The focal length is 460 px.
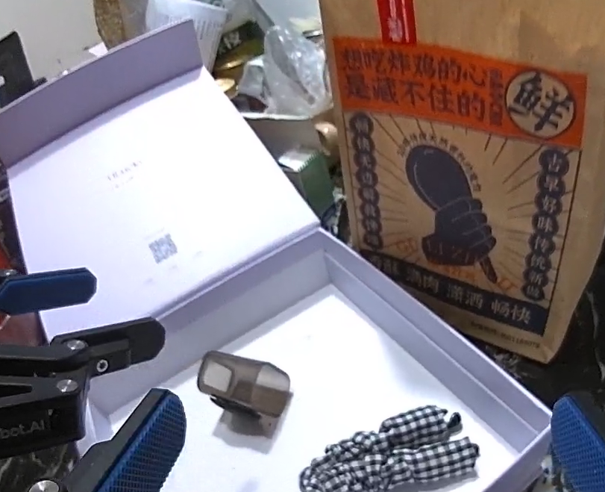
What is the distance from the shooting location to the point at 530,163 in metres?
0.202

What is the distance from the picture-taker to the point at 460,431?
0.801 feet

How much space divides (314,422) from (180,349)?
116 mm

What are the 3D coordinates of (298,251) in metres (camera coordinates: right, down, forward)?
(-0.003, 0.004, 0.345)

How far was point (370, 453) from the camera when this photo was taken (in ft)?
0.750

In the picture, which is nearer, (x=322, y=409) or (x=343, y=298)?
(x=322, y=409)

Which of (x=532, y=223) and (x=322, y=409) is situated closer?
(x=532, y=223)

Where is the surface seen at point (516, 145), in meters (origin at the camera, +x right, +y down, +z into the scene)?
(0.102, -0.050, 0.200)

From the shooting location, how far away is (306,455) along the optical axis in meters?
0.260

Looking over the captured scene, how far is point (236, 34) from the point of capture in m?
0.584

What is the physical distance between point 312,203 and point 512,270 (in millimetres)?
222

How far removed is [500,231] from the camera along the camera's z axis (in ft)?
0.767

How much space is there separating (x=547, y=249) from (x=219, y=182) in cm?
24.7

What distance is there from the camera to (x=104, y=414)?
0.312 m

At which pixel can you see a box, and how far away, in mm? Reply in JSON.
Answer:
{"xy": [245, 384], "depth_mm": 267}

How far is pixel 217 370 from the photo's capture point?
0.261 m

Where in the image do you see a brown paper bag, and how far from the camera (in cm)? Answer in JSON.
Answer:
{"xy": [468, 168], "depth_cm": 23.1}

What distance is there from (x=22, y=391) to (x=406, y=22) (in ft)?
0.725
